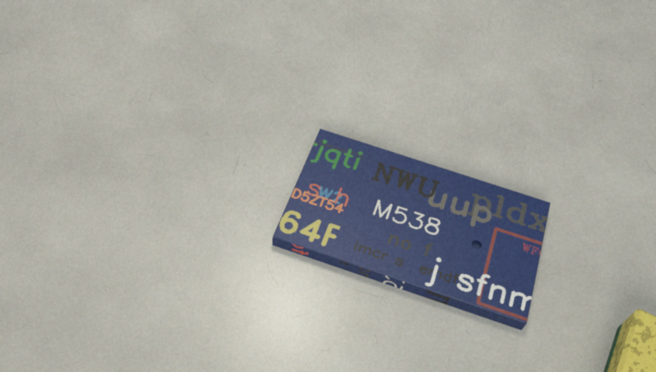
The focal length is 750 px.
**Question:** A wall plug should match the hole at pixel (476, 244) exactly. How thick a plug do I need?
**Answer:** About 0.2 in

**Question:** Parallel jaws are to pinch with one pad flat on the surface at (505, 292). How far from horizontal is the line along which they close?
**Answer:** About 90 degrees

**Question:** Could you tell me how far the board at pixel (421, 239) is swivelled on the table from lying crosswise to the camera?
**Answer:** About 19 degrees

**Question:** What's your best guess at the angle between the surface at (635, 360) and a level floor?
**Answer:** About 0 degrees

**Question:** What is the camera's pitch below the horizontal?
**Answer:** About 56 degrees

